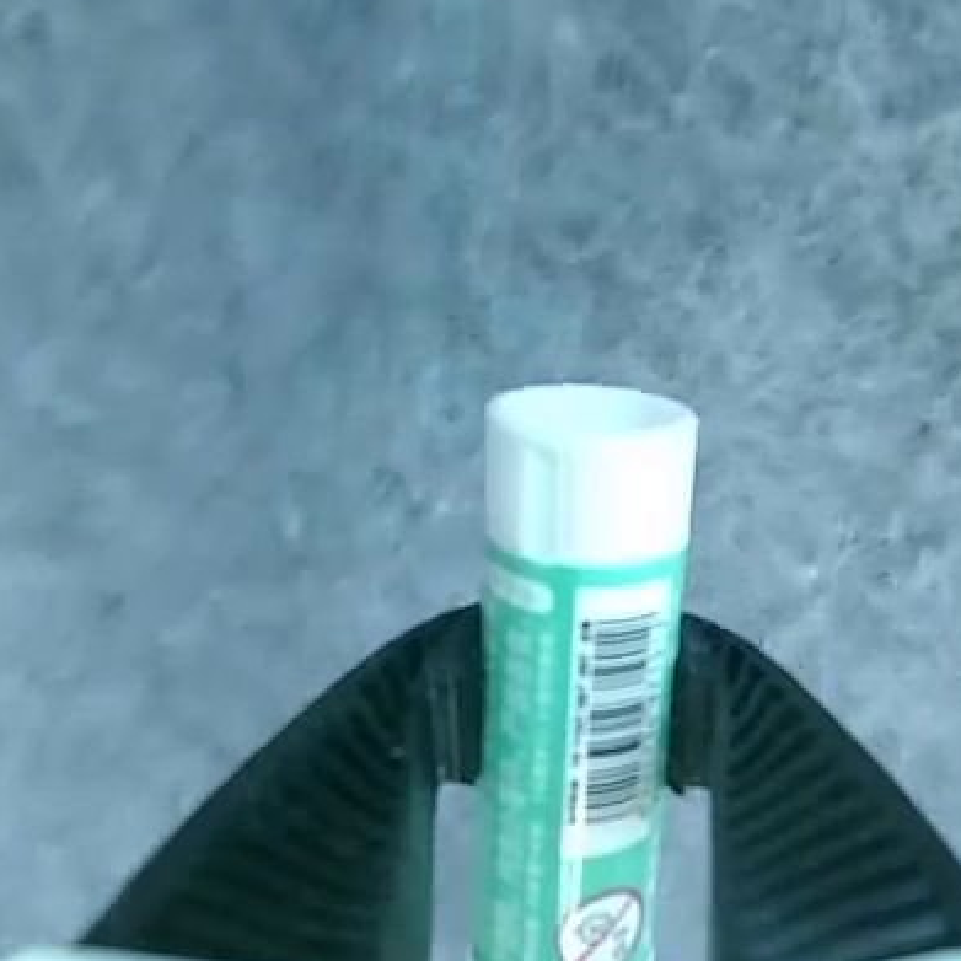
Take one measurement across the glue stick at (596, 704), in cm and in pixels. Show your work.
Real span ~ 1.9 cm
Edges: (488, 701), (667, 707)
Span in the image = sqrt((667 - 488)**2 + (707 - 701)**2) = 179 px
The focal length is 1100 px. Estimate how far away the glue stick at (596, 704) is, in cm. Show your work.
Depth = focal length * real span / span in the image = 1100 * 1.9 / 179 = 11.7 cm
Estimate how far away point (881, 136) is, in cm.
17.2
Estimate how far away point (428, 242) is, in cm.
17.6
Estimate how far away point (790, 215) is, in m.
0.17
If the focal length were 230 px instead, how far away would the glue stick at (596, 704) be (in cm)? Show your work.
Depth = focal length * real span / span in the image = 230 * 1.9 / 179 = 2.4 cm
